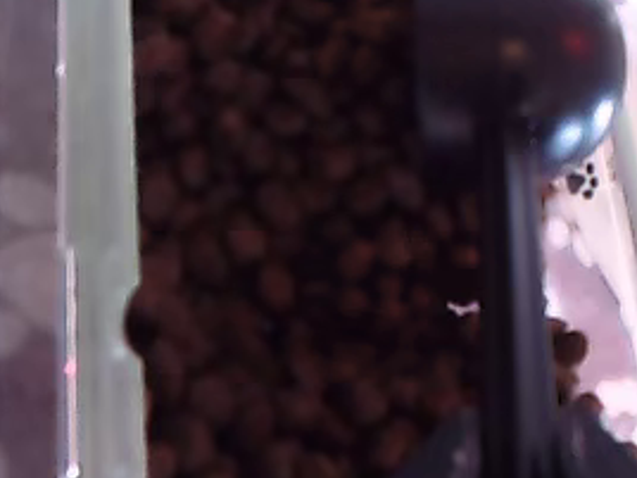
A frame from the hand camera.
depth of the small round cup at (512, 51) (cm) = 15.9
camera proximity the spot at (265, 32) vs the spot at (101, 277) = spot at (101, 277)
closer one (the spot at (96, 448), the spot at (407, 386)) = spot at (96, 448)
